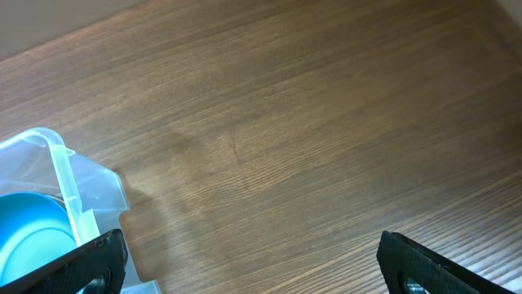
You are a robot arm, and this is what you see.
* **end effector lateral offset to the blue bowl seen at (28, 237) (centimeters):** left: 29.7
* **axial distance tip to the blue bowl seen at (28, 237) (centimeters):** 18.4
